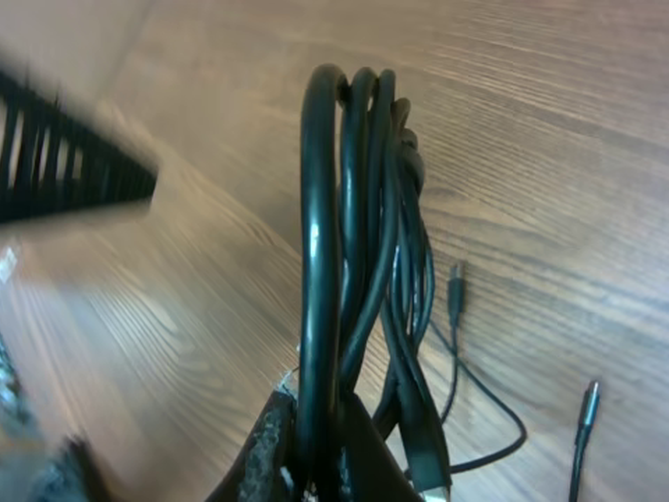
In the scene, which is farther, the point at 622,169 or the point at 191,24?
the point at 191,24

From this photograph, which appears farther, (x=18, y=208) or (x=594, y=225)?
(x=594, y=225)

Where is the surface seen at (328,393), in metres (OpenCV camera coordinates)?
(-0.001, 0.025, 0.080)

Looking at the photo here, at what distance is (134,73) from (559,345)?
731mm

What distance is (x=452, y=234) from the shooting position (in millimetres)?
380

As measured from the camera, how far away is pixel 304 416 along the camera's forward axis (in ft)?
0.26

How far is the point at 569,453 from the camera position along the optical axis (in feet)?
0.99

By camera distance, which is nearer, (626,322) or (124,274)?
(626,322)

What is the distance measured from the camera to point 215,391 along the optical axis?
475 mm

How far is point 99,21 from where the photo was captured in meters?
0.72

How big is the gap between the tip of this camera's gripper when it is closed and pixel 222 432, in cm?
40.7

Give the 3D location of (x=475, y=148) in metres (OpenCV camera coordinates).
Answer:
(0.122, -0.088, 0.389)

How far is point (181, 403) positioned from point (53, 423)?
0.26 m

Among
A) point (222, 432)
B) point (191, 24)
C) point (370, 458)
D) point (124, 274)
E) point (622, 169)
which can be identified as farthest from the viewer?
point (191, 24)

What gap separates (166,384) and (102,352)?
0.14 meters

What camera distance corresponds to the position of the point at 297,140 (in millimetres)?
502

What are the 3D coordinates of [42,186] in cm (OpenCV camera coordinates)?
(-7.9, -1.8, 12.1)

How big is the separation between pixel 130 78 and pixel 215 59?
0.20 m

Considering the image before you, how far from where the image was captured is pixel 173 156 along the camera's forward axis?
2.025ft

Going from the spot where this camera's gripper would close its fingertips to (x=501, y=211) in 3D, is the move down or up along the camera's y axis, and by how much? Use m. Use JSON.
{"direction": "up", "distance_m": 0.066}

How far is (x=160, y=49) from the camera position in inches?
27.83

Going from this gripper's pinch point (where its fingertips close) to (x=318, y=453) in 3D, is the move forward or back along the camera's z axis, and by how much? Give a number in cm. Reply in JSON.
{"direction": "back", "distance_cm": 1.9}

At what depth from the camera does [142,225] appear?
616 millimetres

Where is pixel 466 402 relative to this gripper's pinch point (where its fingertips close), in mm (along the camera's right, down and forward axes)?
(100, 80, 247)

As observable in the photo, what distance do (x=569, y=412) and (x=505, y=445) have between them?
0.05 metres

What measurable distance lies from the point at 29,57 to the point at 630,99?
796 mm

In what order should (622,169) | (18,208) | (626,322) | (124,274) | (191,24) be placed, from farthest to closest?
(191,24), (124,274), (622,169), (626,322), (18,208)
